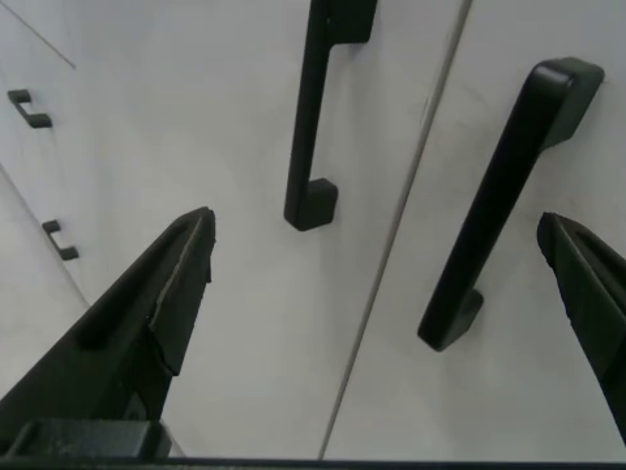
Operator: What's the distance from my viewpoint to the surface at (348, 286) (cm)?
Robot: 20.6 centimetres
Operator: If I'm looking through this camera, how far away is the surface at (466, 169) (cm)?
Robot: 14.2 centimetres
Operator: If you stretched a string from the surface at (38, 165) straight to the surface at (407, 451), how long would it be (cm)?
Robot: 73.9 centimetres
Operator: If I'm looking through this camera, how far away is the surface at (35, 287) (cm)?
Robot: 91.4 centimetres
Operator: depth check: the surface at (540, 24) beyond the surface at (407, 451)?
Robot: Nope
